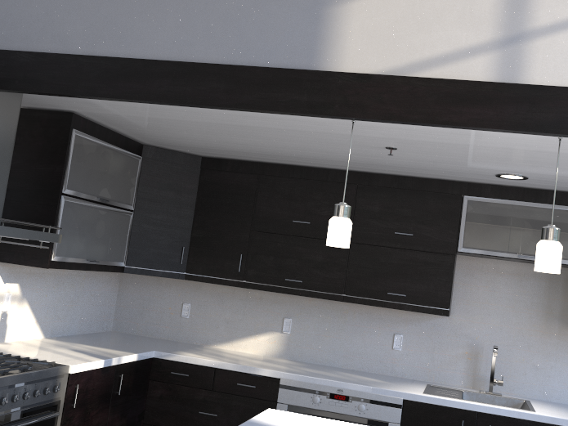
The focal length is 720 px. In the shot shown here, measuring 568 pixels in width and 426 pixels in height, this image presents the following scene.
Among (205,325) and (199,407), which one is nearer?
(199,407)

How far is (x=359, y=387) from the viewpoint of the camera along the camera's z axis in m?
4.55

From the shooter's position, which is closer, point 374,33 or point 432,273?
point 374,33

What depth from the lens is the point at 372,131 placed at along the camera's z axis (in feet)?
11.9

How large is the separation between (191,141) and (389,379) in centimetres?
209

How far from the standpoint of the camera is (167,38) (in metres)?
3.30

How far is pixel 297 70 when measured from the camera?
10.2ft

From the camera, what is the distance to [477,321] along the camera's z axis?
5050 mm

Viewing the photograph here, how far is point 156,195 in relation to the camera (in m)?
5.17

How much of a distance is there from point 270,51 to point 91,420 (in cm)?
239

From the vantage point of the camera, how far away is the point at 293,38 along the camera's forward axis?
10.3ft

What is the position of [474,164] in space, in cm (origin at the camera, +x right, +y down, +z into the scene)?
(111, -28, 419)

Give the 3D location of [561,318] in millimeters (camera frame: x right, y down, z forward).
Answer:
(1904, 722, 4911)

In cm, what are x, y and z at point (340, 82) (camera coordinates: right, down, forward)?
(24, -55, 304)

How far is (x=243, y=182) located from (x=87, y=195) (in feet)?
3.92

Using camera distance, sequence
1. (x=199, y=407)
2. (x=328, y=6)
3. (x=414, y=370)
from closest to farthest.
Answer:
(x=328, y=6) < (x=199, y=407) < (x=414, y=370)

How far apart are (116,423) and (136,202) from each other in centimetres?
148

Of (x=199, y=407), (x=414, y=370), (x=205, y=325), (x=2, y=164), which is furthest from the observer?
(x=205, y=325)

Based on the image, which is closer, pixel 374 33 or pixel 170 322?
pixel 374 33

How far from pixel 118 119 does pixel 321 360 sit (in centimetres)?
227

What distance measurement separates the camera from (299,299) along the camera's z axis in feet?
17.7

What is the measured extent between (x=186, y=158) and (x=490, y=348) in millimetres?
2545

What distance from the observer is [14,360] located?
13.0ft
